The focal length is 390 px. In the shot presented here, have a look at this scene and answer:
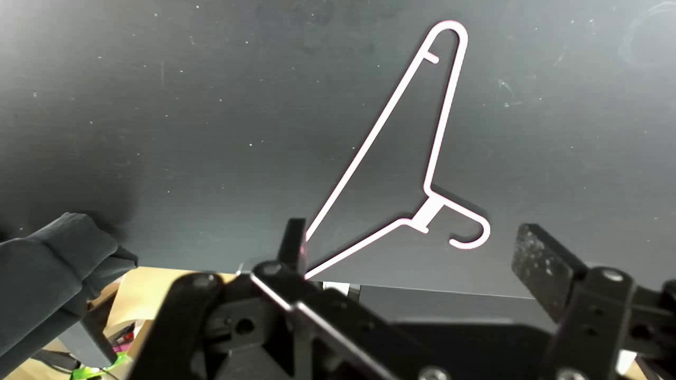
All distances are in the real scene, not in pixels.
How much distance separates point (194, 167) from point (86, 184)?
157mm

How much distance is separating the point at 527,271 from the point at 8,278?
0.50 meters

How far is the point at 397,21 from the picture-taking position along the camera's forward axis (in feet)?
1.23

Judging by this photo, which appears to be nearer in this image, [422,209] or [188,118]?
[188,118]

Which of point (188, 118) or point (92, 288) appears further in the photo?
point (92, 288)

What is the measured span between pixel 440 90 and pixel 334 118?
0.385ft

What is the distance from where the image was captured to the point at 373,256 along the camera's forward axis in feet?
1.73

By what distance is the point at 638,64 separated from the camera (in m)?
0.37

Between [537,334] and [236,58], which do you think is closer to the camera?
[537,334]

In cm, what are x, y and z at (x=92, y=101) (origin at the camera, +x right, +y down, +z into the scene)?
(-28.6, -10.5, 44.8)

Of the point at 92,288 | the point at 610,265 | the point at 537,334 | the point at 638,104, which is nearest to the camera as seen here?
the point at 537,334

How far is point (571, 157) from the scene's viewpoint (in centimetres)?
42.8

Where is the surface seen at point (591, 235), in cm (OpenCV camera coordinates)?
(30.9, 5.4, 47.8)

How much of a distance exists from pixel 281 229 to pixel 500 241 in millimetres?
285

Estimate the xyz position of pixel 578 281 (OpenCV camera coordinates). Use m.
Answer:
(0.074, 0.028, 0.121)

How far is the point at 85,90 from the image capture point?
1.450 ft

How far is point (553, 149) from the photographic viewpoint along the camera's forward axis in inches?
16.74

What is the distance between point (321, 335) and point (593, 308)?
6.5 centimetres

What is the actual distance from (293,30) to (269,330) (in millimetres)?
340

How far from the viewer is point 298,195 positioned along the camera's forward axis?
1.603 ft

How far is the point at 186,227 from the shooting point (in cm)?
53.2

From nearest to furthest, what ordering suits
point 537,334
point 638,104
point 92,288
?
point 537,334
point 638,104
point 92,288

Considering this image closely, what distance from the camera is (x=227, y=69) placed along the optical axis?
415mm
